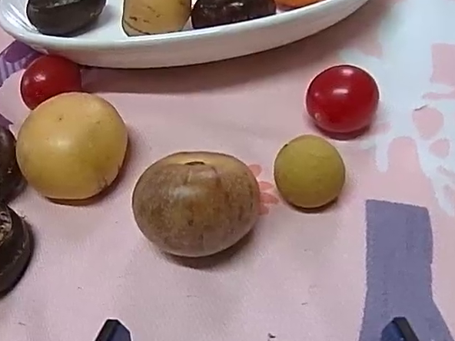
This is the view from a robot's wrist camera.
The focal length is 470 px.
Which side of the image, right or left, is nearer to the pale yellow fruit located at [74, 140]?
left
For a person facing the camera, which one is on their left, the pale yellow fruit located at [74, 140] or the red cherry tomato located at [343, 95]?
the red cherry tomato
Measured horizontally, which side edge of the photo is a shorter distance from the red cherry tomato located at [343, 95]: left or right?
right
